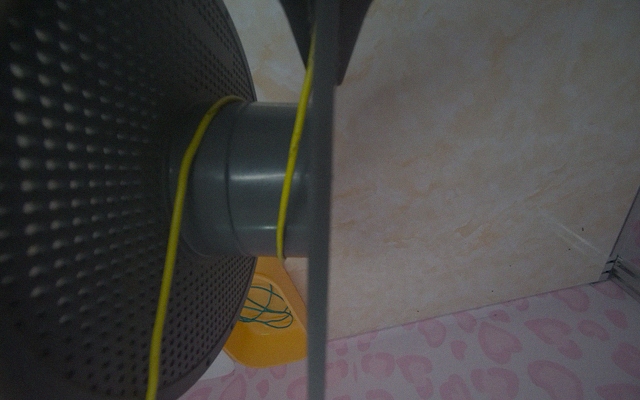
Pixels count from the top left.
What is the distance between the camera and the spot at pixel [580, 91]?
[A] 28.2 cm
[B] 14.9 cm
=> A
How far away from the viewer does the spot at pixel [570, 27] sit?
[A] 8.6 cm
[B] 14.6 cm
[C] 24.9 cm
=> C
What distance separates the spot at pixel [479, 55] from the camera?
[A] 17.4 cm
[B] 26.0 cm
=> B
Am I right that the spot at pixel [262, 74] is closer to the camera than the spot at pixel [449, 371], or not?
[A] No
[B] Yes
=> B
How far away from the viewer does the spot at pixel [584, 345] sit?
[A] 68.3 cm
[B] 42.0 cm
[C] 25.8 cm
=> B
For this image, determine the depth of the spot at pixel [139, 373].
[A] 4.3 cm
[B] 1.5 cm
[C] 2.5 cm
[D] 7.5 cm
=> D
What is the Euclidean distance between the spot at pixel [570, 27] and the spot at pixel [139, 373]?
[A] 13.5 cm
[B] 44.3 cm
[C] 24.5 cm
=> B
